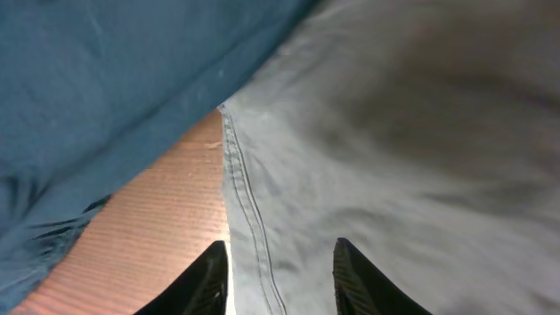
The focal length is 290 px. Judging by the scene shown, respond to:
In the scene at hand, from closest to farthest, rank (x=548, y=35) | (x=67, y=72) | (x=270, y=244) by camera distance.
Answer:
(x=548, y=35) → (x=270, y=244) → (x=67, y=72)

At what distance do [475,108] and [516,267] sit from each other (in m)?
0.082

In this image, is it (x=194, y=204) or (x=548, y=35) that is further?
(x=194, y=204)

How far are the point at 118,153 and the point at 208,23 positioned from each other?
11.1 centimetres

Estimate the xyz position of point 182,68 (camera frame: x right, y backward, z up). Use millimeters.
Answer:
(-64, -187, 58)

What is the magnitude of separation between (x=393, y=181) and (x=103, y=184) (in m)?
0.202

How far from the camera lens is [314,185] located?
0.171 metres

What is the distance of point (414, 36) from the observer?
14.5 centimetres

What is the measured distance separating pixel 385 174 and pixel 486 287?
0.077m

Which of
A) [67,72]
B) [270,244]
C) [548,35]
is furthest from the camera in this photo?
[67,72]

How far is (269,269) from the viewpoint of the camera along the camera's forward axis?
0.186 m

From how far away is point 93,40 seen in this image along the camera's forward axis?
20.1 cm

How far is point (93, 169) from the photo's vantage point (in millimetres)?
214

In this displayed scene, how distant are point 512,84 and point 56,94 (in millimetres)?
291

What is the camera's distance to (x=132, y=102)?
0.656 feet

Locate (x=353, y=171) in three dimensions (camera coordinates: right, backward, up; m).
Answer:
(0.041, -0.163, -0.008)

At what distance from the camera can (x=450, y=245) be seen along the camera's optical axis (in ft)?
0.498

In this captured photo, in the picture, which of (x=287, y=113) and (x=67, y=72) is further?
(x=67, y=72)

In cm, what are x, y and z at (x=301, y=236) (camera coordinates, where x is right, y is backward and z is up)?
(1.3, -17.7, -4.8)

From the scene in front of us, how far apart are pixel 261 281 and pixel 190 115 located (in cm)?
11.9

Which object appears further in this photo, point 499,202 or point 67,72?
point 67,72

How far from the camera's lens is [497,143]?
140mm

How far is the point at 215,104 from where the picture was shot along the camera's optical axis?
18.3cm
